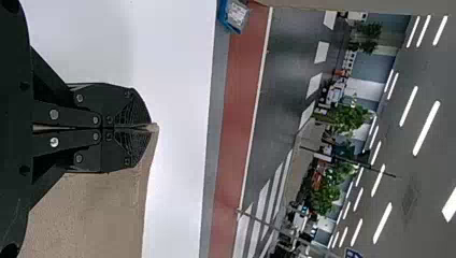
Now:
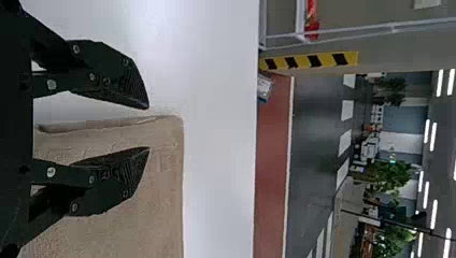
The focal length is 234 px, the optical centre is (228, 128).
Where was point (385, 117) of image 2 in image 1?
[355, 64]
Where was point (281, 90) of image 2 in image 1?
[257, 22]
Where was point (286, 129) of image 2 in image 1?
[258, 66]
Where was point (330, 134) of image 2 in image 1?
[301, 76]
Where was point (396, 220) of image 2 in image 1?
[344, 157]
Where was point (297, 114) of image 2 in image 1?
[271, 51]
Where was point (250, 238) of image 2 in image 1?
[202, 163]
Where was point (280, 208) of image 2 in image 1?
[245, 142]
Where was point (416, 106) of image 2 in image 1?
[385, 56]
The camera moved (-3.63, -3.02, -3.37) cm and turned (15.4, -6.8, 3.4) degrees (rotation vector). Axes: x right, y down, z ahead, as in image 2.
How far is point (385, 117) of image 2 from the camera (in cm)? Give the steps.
Match in image 1: (355, 64)
Lens distortion: small
With the camera's turn undone = (355, 64) rotated by (-15.4, 6.8, -3.4) degrees = (385, 118)
Disparity in y = 118 - 117 = 1 px, too small to triangulate
Depth by eye ≈ 1326.3 cm
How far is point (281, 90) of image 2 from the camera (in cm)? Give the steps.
Match in image 1: (257, 22)
Lens distortion: small
With the camera's turn undone = (257, 22) rotated by (-15.4, 6.8, -3.4) degrees = (278, 88)
Disparity in x = 278 - 281 = -3 px, too small to triangulate
Depth by eye ≈ 268.5 cm
